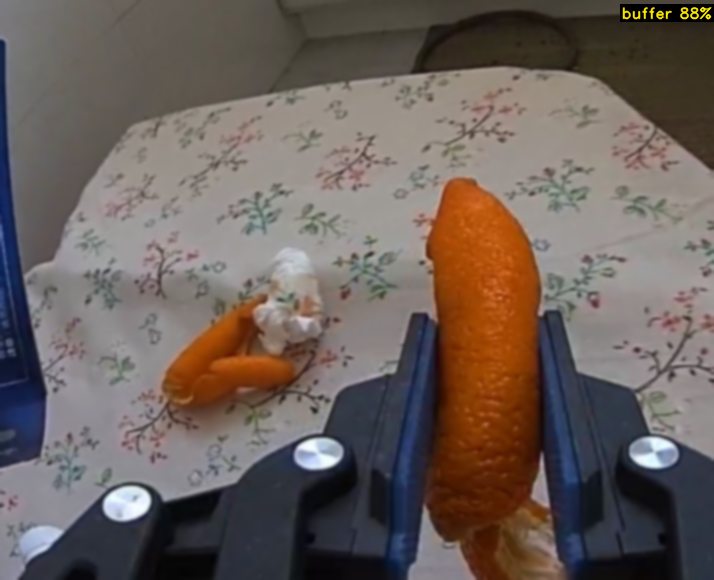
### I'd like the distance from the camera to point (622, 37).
approx. 86.6 cm

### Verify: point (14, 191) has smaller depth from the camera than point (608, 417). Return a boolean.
false

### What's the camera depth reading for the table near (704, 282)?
approx. 29.8 cm

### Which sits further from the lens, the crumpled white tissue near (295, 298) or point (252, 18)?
point (252, 18)

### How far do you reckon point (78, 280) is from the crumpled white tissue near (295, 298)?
approx. 20.3 cm

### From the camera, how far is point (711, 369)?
approx. 26.8 cm

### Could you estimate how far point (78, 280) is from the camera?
approx. 44.6 cm

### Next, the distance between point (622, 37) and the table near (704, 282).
approx. 72.7 cm

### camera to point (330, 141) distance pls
approx. 45.7 cm

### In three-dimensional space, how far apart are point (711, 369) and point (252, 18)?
approx. 96.1 cm

